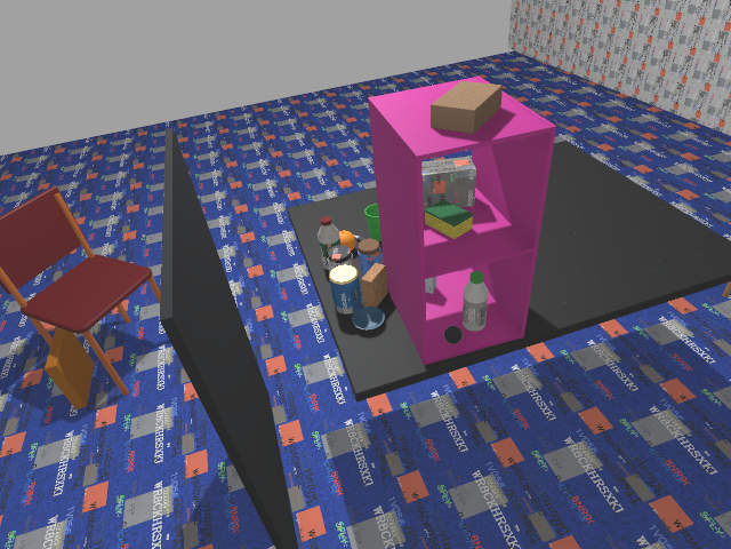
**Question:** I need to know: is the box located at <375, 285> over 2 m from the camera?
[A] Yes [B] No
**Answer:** B

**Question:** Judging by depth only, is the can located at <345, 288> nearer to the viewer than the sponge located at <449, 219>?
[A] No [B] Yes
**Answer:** A

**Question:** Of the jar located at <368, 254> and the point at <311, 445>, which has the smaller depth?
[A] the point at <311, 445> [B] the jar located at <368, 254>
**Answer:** B

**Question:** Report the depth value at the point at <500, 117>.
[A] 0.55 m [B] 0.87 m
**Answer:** B

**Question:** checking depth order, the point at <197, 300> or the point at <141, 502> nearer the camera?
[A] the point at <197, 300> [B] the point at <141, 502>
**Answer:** A

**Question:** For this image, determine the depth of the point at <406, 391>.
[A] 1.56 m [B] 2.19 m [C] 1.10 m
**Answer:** B

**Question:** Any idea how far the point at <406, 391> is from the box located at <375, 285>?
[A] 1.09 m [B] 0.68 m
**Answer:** A

